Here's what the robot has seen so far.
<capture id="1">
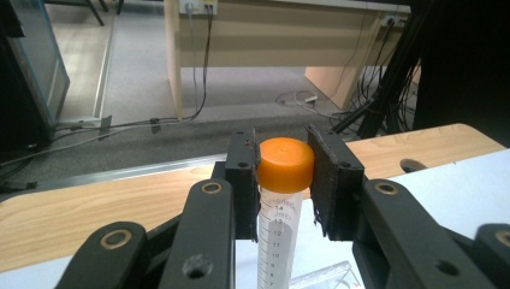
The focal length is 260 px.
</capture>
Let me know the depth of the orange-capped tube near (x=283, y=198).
Approximately 0.09 metres.
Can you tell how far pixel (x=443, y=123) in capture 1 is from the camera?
Approximately 1.24 metres.
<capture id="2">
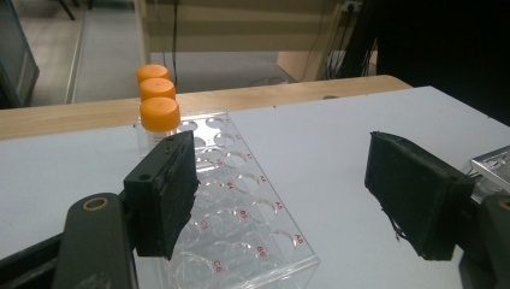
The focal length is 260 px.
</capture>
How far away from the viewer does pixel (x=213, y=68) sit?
Approximately 2.14 metres.
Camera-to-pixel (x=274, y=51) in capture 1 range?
Approximately 1.44 metres.
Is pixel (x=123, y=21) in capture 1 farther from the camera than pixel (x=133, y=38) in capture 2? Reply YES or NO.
YES.
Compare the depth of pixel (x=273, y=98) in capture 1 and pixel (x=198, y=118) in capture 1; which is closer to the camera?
Pixel (x=198, y=118) in capture 1.
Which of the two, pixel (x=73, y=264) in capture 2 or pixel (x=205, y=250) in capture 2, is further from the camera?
Pixel (x=205, y=250) in capture 2.
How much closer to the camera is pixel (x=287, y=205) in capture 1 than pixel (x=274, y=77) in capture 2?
2.05 metres.
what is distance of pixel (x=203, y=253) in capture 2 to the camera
Approximately 0.14 metres.
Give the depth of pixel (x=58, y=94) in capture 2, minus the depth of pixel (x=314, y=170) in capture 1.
1.48 metres.
